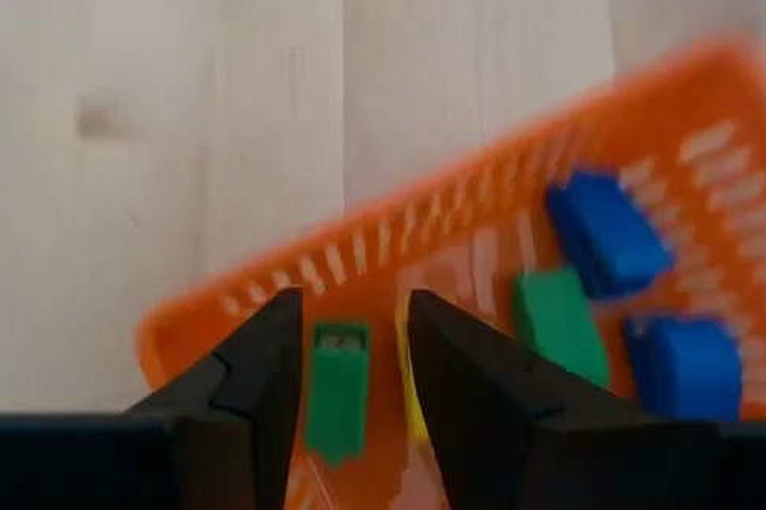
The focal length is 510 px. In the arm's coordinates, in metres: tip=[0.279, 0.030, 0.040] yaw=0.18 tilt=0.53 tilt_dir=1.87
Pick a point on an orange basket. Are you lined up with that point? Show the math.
Orange basket: at (689, 126)
Going straight down, the gripper lands at: (359, 314)
Gap right in the image ≈ 0.086 m
Gap up in the image ≈ 0.048 m
Image right, in the arm's axes = (cos(yaw), sin(yaw)) = (cos(0.18), sin(0.18)) = (0.984, 0.179)
Image up, in the arm's axes = (-sin(yaw), cos(yaw)) = (-0.179, 0.984)
Move = gap right · image right + gap up · image up = 0.086 · (0.984, 0.179) + 0.048 · (-0.179, 0.984) = (0.076, 0.063) m
New position = tip + move = (0.279, 0.030) + (0.076, 0.063) = (0.355, 0.093) m
Length of the move = √(0.076² + 0.063²) = 0.099 m
Lined up (within 0.02 m)? 0.099 ≥ 0.02, so no
